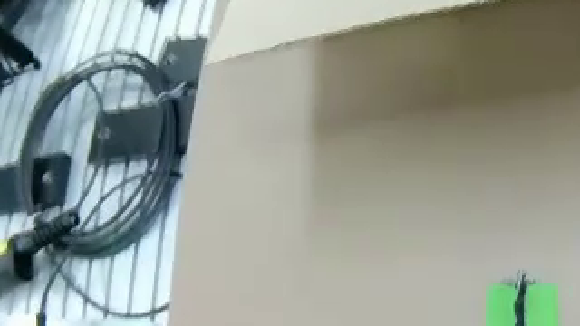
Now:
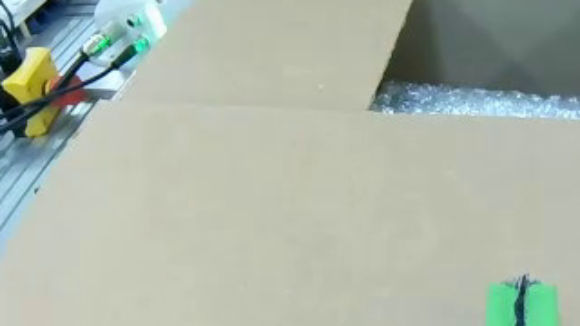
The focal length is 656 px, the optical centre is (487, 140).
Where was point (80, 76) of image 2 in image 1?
out of view
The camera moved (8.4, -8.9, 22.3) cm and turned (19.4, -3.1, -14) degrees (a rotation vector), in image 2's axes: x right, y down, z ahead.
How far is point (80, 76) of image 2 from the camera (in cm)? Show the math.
Same point in image 1: out of view, so can't triangulate
Depth ~ 66.3 cm
